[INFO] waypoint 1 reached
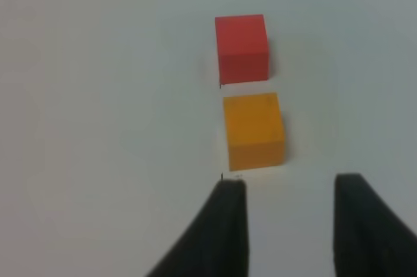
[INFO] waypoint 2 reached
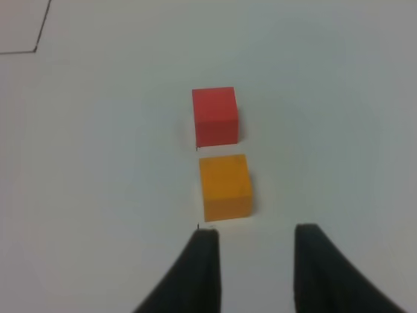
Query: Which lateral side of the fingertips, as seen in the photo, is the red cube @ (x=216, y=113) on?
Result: Left.
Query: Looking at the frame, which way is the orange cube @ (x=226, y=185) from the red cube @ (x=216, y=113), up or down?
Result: Down.
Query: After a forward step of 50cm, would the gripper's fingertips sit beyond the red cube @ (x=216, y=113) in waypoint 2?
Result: Yep.
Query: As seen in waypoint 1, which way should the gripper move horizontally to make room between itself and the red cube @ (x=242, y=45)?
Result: Right.
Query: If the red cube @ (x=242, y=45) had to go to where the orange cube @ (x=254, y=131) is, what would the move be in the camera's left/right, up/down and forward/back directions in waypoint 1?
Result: Right: 1cm / down: 6cm / back: 4cm.
